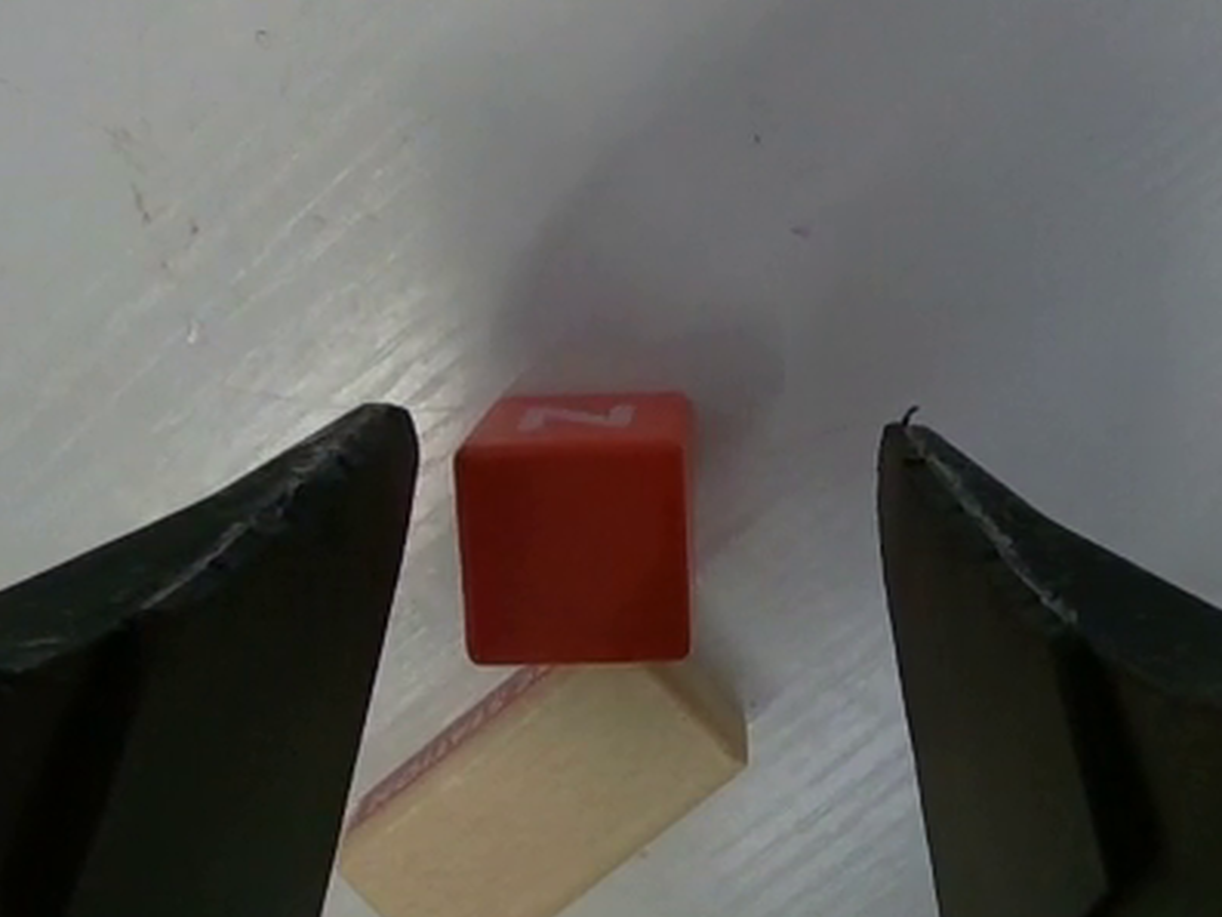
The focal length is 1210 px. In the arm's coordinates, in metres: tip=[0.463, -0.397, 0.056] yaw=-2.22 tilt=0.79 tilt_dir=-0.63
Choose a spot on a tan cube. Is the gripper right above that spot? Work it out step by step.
Tan cube: pixel (574, 761)
Going straight down, the gripper lands at: (638, 441)
Offset right in the image ≈ -0.010 m
Offset up in the image ≈ -0.049 m
Image right, in the arm's axes = (cos(yaw), sin(yaw)) = (cos(-2.22), sin(-2.22)) = (-0.605, -0.797)
Image up, in the arm's axes = (-sin(yaw), cos(yaw)) = (0.797, -0.605)
Move = offset right · image right + offset up · image up = -0.010 · (-0.605, -0.797) + (-0.049) · (0.797, -0.605) = (-0.033, 0.038) m
New position = tip + move = (0.463, -0.397) + (-0.033, 0.038) = (0.430, -0.359) m
Length of the move = √((-0.033)² + 0.038²) = 0.050 m
Lined up (within 0.02 m)? 0.050 ≥ 0.02, so no
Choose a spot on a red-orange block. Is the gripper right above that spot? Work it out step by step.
Red-orange block: pixel (574, 484)
Going straight down, the gripper lands at: (638, 441)
Offset right in the image ≈ -0.009 m
Offset up in the image ≈ -0.005 m
Image right, in the arm's axes = (cos(yaw), sin(yaw)) = (cos(-2.22), sin(-2.22)) = (-0.605, -0.797)
Image up, in the arm's axes = (-sin(yaw), cos(yaw)) = (0.797, -0.605)
Move = offset right · image right + offset up · image up = -0.009 · (-0.605, -0.797) + (-0.005) · (0.797, -0.605) = (0.001, 0.010) m
New position = tip + move = (0.463, -0.397) + (0.001, 0.010) = (0.464, -0.387) m
Length of the move = √(0.001² + 0.010²) = 0.010 m
Lined up (within 0.02 m)? 0.010 < 0.02, so yes
